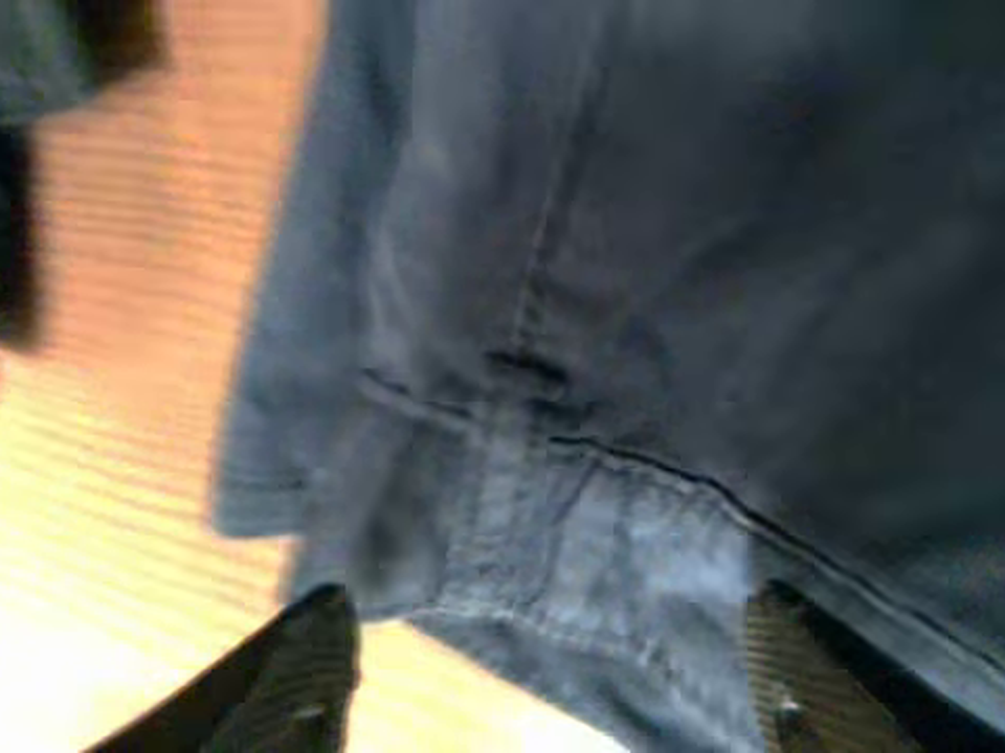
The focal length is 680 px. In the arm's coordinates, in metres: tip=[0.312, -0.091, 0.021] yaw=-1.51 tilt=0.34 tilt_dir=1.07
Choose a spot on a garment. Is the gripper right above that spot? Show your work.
Garment: at (735, 321)
Where the gripper would land: (568, 571)
Offset right in the image ≈ 0.023 m
Offset up in the image ≈ 0.041 m
Image right, in the arm's axes = (cos(yaw), sin(yaw)) = (cos(-1.51), sin(-1.51)) = (0.061, -0.998)
Image up, in the arm's axes = (-sin(yaw), cos(yaw)) = (0.998, 0.061)
Move = offset right × image right + offset up × image up = 0.023 × (0.061, -0.998) + 0.041 × (0.998, 0.061) = (0.042, -0.020) m
Target = tip + move = (0.312, -0.091) + (0.042, -0.020) = (0.354, -0.111) m
Distance to move = √(0.042² + (-0.020)²) = 0.047 m
Lined up (within 0.02 m)? 0.047 ≥ 0.02, so no
